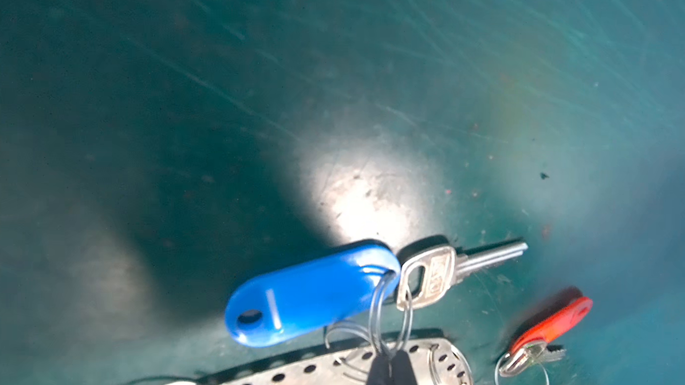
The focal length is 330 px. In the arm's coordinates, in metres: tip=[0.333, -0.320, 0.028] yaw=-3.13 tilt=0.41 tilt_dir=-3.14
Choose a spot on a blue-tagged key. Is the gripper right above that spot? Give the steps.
Blue-tagged key: at (429, 274)
Going straight down, the gripper lands at: (366, 328)
Error right in the picture ≈ 0.022 m
Error up in the picture ≈ 0.013 m
Picture right, in the arm's axes = (cos(yaw), sin(yaw)) = (cos(-3.13), sin(-3.13)) = (-1.000, -0.012)
Picture up, in the arm's axes = (-sin(yaw), cos(yaw)) = (0.012, -1.000)
Move = error right * picture right + error up * picture up = 0.022 * (-1.000, -0.012) + 0.013 * (0.012, -1.000) = (-0.022, -0.013) m
Target = tip + move = (0.333, -0.320) + (-0.022, -0.013) = (0.311, -0.333) m
Distance to move = sqrt((-0.022)^2 + (-0.013)^2) = 0.026 m
Lined up (within 0.02 m)? 0.026 >= 0.02, so no
